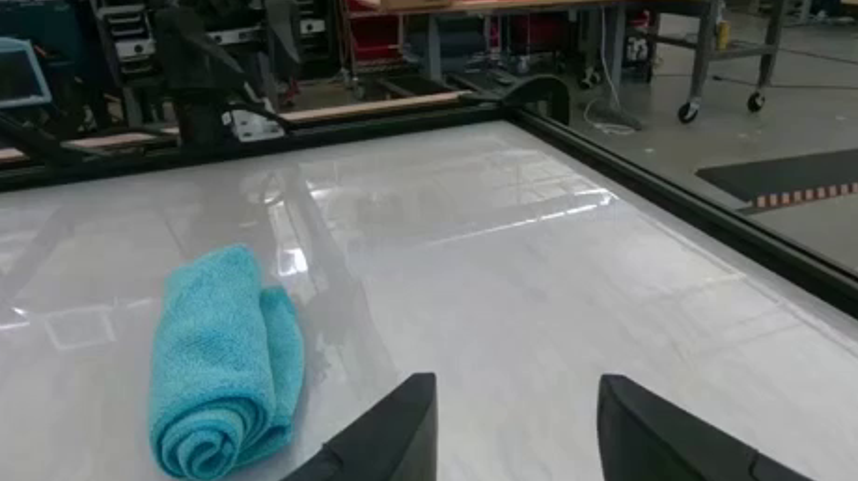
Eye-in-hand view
Operator: Verify: width of the towel > 11 centimeters? Return a boolean.
Robot: false
